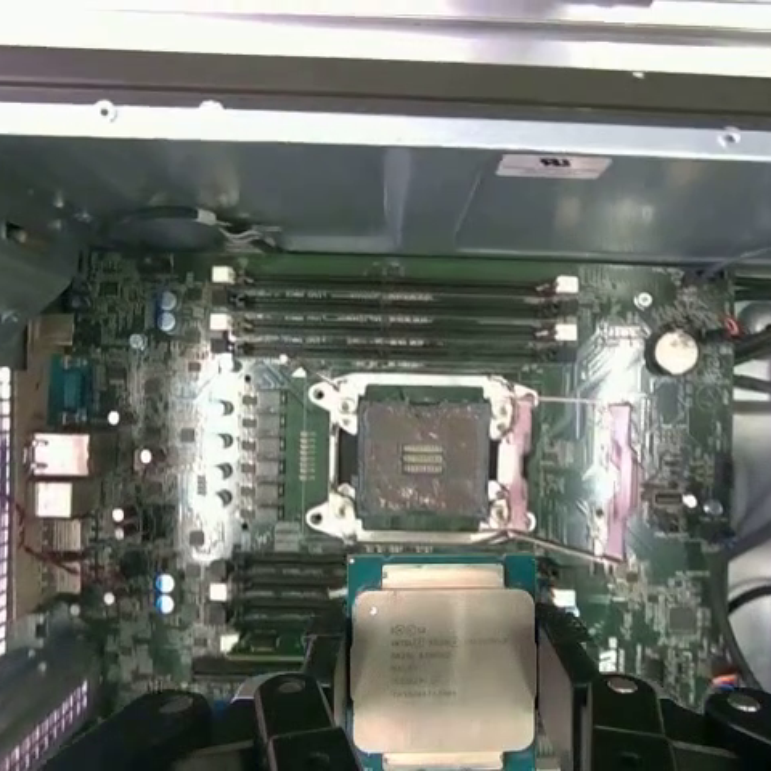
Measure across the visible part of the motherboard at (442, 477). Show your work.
Actual size ≈ 28.7 cm
Endpoints: (92, 477), (728, 477)
Apparent size = 728 - 92 = 636 px
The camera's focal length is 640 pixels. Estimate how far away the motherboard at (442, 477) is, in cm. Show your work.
Distance from the camera = focal length × actual size / apparent size = 640 × 28.7 / 636 = 28.9 cm
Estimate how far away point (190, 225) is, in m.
0.248
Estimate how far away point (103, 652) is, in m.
0.286
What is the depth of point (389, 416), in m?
0.286
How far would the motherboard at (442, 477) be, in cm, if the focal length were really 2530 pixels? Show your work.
Distance from the camera = focal length × actual size / apparent size = 2530 × 28.7 / 636 = 114.2 cm
